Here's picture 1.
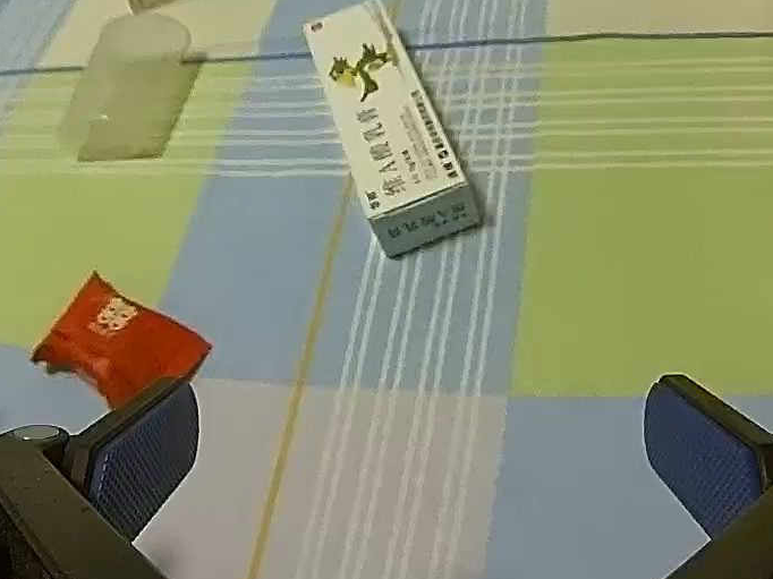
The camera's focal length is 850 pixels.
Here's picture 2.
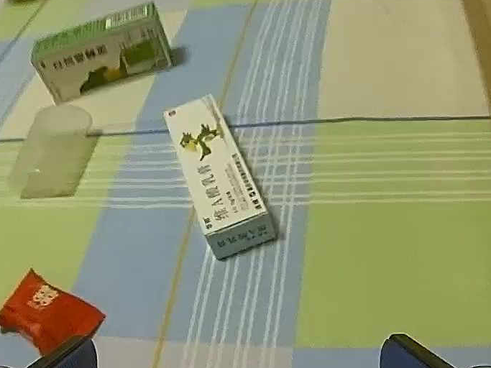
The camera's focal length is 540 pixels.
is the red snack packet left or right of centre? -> left
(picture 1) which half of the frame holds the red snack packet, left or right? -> left
